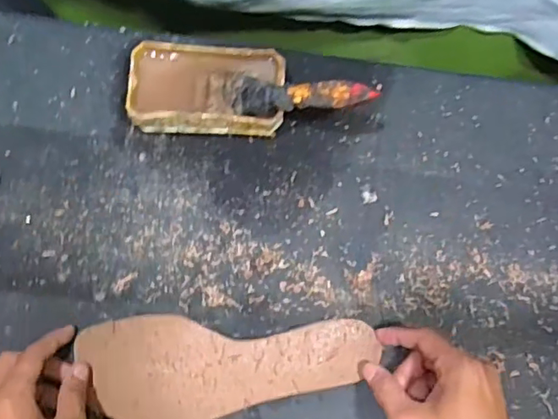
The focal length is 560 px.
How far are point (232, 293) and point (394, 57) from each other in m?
0.583

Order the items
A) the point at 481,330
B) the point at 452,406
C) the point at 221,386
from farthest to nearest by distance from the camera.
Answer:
1. the point at 481,330
2. the point at 221,386
3. the point at 452,406

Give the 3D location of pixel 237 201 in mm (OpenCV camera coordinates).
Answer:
(-37, -7, 499)

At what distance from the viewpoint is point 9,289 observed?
1.521ft

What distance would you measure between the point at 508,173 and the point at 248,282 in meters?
0.251

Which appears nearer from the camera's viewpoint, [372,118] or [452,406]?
[452,406]

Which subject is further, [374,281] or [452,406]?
[374,281]

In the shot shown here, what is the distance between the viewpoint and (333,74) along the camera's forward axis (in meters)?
0.514

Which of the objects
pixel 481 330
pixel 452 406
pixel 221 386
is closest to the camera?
pixel 452 406

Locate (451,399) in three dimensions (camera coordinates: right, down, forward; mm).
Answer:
(118, 130, 381)

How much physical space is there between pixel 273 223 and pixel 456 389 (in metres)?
0.205

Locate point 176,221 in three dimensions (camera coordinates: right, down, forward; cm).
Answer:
(-9.2, 1.1, 49.8)

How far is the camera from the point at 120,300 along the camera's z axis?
0.468 m

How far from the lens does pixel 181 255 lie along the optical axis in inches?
19.51

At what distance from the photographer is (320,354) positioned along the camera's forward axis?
1.475 ft

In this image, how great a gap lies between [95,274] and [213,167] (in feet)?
0.454

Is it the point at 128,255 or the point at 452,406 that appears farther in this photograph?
the point at 128,255

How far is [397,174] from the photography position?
49.5 cm

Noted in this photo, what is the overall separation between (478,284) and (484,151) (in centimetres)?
12.0

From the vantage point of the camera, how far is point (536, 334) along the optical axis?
0.488 metres

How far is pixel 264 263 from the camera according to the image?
1.623 ft

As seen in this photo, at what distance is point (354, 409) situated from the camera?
1.508ft

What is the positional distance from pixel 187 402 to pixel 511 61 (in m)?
0.741
